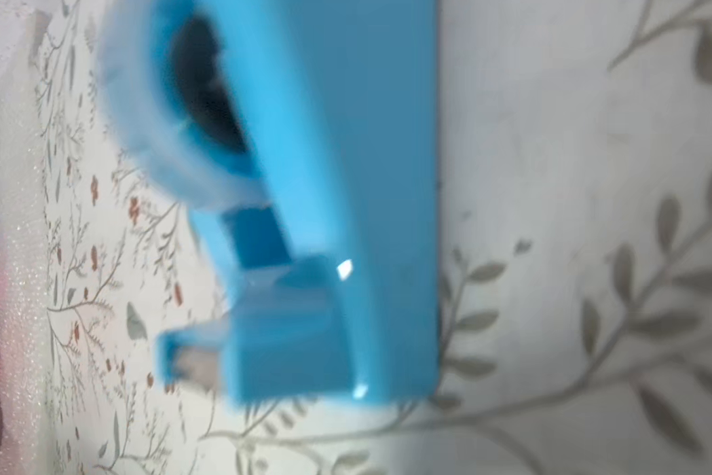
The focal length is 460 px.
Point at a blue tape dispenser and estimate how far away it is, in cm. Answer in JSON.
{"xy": [267, 45], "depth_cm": 6.9}
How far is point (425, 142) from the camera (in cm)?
8.7
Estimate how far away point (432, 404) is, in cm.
9.5
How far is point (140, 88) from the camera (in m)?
0.077
